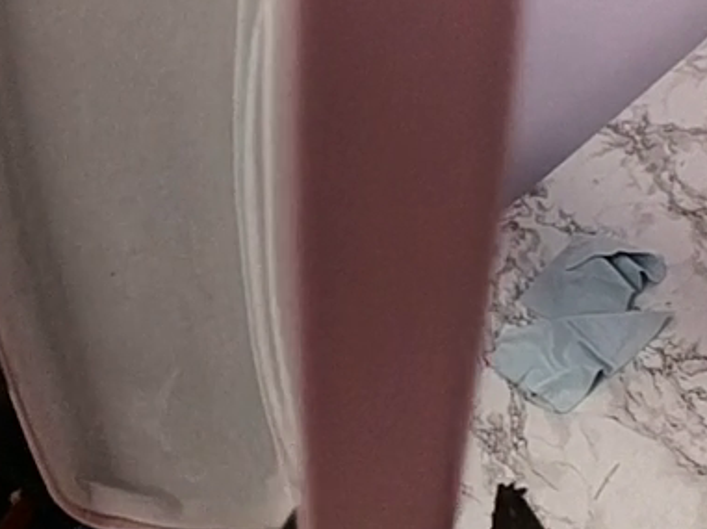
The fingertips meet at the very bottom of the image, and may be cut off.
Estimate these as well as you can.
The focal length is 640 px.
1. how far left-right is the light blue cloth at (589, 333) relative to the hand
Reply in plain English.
15.4 cm to the right, approximately.
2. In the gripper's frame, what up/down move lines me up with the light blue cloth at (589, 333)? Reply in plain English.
Move 22.9 cm down.
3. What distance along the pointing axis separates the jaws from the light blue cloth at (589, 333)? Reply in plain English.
Roughly 34.5 cm.
